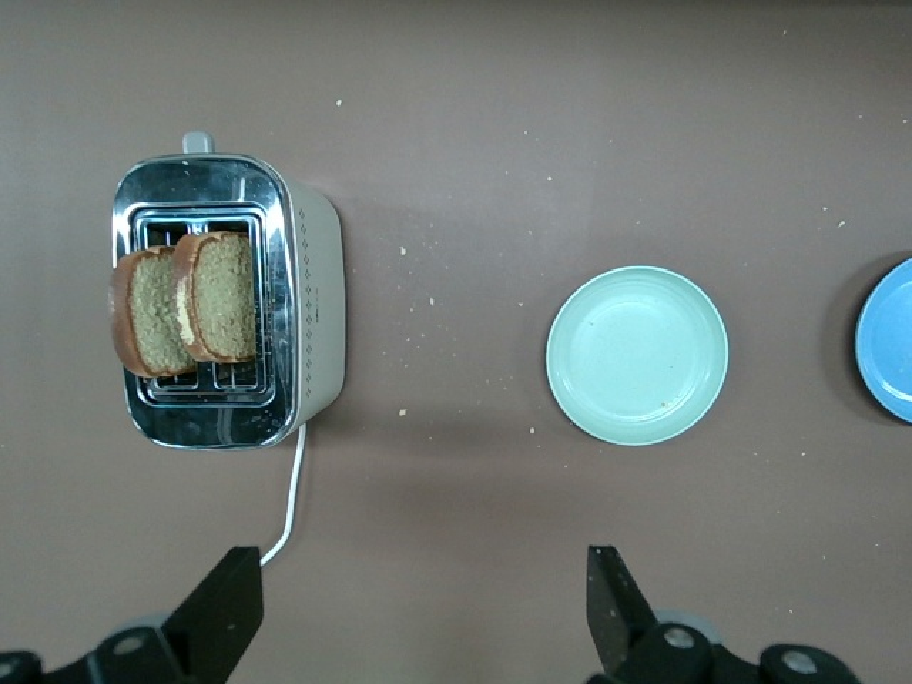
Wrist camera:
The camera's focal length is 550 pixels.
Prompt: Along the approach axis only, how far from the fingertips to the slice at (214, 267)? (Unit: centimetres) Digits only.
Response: 27.9

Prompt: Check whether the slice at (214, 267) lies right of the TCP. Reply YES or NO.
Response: NO

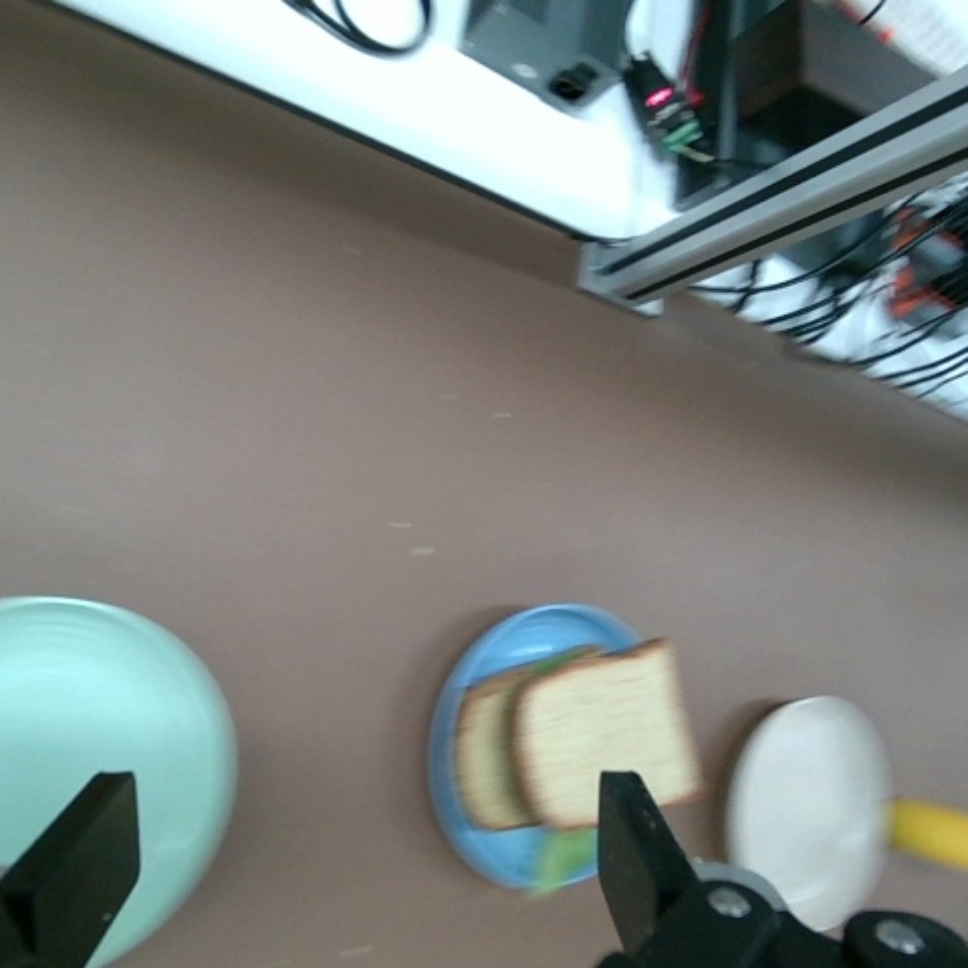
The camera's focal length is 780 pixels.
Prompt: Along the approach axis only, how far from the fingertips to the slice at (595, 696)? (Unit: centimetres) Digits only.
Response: 31.0

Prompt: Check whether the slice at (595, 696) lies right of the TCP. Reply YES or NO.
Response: YES

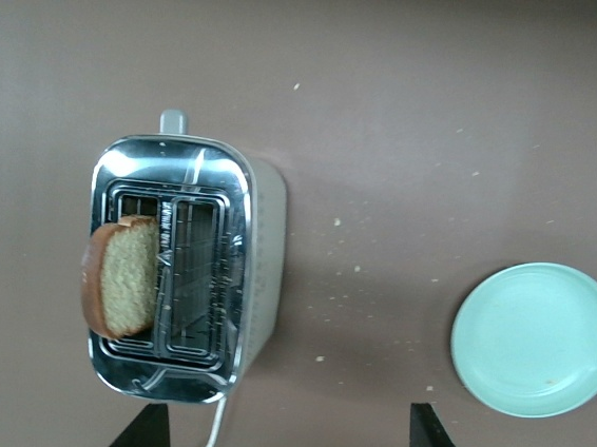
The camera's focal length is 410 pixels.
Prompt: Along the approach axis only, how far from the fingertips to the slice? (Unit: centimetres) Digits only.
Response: 18.5

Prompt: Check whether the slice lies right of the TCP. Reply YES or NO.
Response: NO

